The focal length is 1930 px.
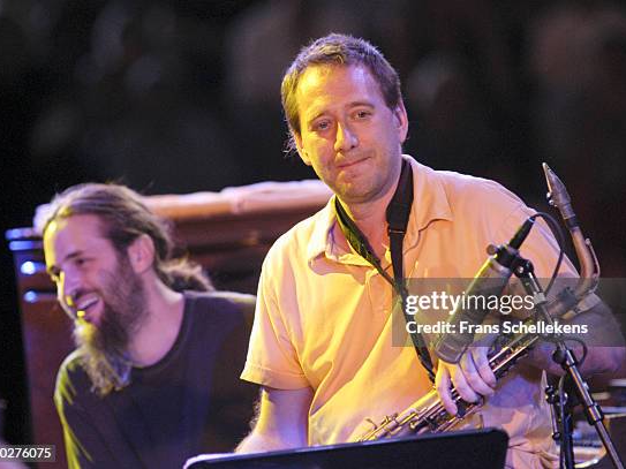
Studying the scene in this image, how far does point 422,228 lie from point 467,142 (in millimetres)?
1784

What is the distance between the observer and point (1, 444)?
8.51 m

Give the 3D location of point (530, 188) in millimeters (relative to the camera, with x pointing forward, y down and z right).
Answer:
(7724, -185, 873)

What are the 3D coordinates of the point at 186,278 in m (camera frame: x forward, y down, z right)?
(8.15, 0.19, -0.54)

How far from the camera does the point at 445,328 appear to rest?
18.7ft

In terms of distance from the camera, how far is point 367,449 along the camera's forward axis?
4.37 m

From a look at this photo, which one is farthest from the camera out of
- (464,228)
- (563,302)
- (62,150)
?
(62,150)

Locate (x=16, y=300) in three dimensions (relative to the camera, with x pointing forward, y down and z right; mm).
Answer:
(8980, 306, -1378)

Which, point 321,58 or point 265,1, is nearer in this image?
point 321,58

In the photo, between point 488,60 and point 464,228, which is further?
point 488,60

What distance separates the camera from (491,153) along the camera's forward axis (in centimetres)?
797

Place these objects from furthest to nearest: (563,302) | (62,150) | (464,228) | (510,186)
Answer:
(62,150)
(510,186)
(464,228)
(563,302)

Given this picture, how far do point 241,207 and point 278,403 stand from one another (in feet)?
5.27

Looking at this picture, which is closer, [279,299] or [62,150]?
[279,299]

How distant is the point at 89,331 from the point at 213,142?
1.15m

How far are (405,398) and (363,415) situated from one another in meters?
0.17

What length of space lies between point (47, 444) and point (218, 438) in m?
0.83

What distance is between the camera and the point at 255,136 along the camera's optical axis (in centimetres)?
856

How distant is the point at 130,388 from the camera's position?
8.07 meters

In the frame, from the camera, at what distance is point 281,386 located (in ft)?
21.5

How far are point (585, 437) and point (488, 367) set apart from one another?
1.58 m

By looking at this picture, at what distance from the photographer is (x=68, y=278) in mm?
8157

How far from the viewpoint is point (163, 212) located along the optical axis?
326 inches
